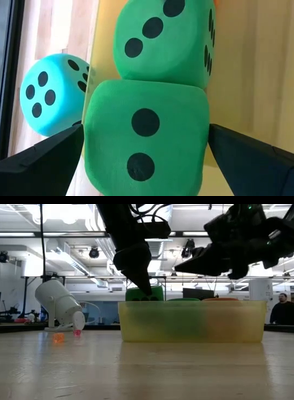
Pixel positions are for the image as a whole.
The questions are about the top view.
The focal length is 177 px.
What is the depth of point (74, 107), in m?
0.186
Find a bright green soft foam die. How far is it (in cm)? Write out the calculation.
Position in the image: (145, 143)
Edges: (85, 138), (207, 138)
Size in the image = 207 - 85 = 122 px
Actual size ≈ 7.2 cm
Distance = focal length · actual size / size in the image = 177 · 7.2 / 122 = 10.4 cm
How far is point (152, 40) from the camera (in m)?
0.113
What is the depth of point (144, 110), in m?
0.104
